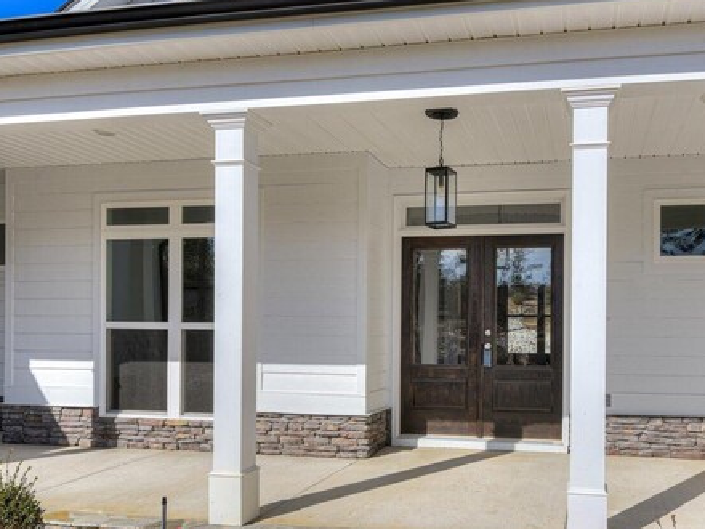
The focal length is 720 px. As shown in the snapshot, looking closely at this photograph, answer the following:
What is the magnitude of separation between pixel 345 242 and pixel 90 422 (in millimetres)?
3213

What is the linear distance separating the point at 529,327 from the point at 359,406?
186 centimetres

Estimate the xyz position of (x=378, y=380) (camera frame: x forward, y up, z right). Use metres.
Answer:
(6.98, -1.13, 0.26)

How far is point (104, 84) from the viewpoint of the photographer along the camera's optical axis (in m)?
4.98

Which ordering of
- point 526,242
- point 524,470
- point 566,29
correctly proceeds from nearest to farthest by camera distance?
point 566,29
point 524,470
point 526,242

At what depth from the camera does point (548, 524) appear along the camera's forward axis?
14.5ft

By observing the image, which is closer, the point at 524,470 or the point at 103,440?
the point at 524,470

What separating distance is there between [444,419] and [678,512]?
2815 mm

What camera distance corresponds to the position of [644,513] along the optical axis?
459cm

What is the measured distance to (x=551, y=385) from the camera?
691cm

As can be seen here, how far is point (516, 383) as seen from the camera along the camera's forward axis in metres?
7.00

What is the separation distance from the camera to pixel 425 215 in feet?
22.8

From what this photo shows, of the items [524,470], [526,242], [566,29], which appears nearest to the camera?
[566,29]

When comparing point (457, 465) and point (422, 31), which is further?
point (457, 465)

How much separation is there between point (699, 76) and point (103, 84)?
3.73m

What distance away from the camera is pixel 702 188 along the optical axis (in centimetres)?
655

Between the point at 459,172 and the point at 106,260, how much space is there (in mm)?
3714

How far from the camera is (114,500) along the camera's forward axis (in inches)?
202

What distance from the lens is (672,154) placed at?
21.6 ft

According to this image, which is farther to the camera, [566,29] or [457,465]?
[457,465]

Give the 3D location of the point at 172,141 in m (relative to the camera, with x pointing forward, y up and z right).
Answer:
(6.51, 1.08, -1.59)

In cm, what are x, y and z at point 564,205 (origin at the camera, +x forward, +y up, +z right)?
(696, 57, 206)

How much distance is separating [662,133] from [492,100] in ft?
7.32
